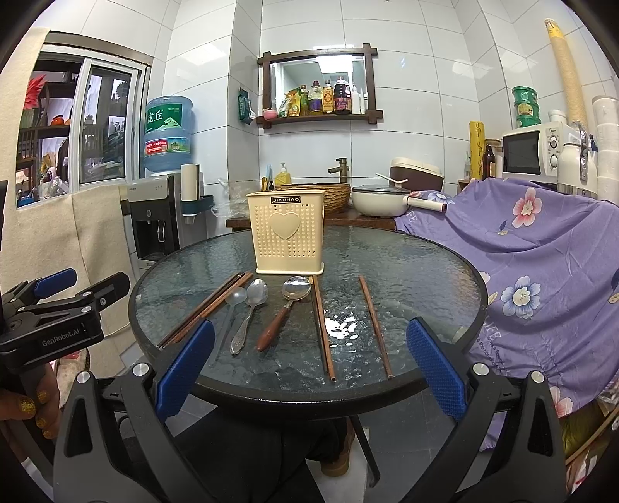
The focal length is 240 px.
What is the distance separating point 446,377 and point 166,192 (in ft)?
3.644

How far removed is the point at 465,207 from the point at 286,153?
1.091 metres

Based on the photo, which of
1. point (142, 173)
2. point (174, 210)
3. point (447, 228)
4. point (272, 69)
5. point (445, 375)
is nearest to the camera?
point (445, 375)

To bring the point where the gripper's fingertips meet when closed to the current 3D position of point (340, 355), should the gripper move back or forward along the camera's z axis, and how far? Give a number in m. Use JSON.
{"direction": "forward", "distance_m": 0.112}

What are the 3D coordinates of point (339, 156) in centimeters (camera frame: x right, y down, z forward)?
(18.9, -57.0, 137.7)

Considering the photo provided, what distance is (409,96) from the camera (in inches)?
46.00

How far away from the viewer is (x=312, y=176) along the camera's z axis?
1.445m

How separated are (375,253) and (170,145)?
1024 millimetres

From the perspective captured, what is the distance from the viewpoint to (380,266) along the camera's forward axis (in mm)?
496

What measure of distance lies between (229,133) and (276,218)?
0.917m

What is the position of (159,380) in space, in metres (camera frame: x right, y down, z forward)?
(-0.051, 0.045, 0.060)

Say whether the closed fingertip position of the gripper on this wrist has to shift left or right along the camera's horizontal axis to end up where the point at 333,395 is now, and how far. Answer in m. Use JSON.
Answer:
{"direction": "right", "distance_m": 0.021}

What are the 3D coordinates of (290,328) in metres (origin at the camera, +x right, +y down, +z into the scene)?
(-0.023, 0.101, 0.293)

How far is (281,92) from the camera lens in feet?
4.321

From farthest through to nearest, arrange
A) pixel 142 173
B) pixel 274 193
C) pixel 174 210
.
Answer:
1. pixel 142 173
2. pixel 174 210
3. pixel 274 193

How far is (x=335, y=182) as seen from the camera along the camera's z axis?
1.429 m

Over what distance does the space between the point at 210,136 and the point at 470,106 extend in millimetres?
1613

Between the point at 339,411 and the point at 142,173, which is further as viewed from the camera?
the point at 142,173

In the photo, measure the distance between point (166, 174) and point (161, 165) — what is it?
0.106 meters

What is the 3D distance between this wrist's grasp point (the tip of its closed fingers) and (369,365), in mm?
139

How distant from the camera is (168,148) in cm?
91.4

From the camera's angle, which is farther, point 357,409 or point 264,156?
point 264,156

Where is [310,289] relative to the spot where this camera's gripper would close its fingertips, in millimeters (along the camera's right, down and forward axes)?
(2, 31, 263)

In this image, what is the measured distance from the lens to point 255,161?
1433 millimetres

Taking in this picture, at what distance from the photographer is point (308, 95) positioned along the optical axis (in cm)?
123.5

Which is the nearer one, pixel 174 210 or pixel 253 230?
pixel 253 230

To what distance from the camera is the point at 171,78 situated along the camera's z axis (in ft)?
3.290
